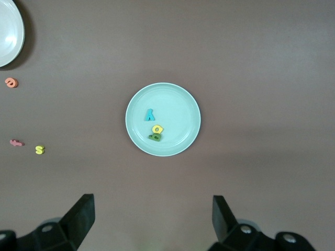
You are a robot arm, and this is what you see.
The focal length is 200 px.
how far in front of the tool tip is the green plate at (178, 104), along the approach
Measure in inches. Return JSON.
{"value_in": 15.3}
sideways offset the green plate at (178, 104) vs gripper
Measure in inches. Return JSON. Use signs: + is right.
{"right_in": 1.6}
